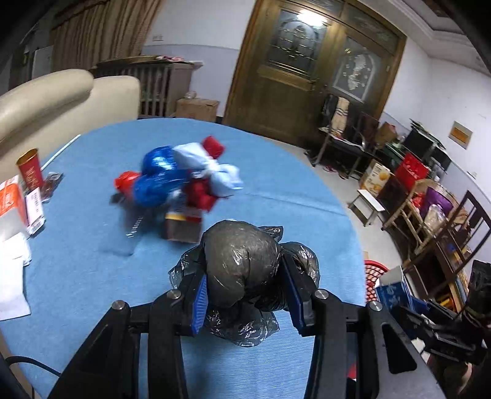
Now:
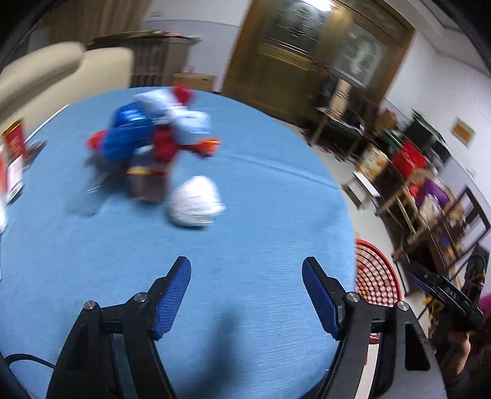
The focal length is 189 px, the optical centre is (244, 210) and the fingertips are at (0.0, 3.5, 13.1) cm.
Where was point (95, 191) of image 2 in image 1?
[133, 235]
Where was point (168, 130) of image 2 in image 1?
[205, 183]
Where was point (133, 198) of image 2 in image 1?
[167, 239]
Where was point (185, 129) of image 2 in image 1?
[223, 183]
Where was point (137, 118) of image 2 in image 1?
[169, 166]
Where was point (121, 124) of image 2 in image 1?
[154, 172]
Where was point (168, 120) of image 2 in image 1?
[207, 174]
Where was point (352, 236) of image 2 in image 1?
[361, 259]
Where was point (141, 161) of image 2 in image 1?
[175, 206]
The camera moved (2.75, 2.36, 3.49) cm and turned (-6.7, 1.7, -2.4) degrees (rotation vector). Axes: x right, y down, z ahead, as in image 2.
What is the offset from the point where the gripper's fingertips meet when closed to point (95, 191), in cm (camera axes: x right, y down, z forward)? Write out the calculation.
In image 1: (133, 235)
Lens distortion: too large to triangulate
Estimated depth ~ 20.5 cm
Right of the camera ~ -21.3 cm
Down from the camera ~ -2.7 cm
Offset = (right, down, depth) - fingertips = (-21.3, -2.7, 20.5) - (0.0, 3.5, 13.1) = (-21.3, -6.2, 7.4) cm
Would the fingertips close on that exact spot? no
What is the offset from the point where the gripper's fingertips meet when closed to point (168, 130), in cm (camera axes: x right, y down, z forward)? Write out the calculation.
In image 1: (205, 183)
Lens distortion: too large to triangulate
Estimated depth ~ 16.1 cm
Right of the camera ~ -7.5 cm
Down from the camera ~ -7.8 cm
Offset = (right, down, depth) - fingertips = (-7.5, -7.8, 16.1) - (0.0, 3.5, 13.1) = (-7.5, -11.3, 3.0) cm
Would the fingertips close on that exact spot? no
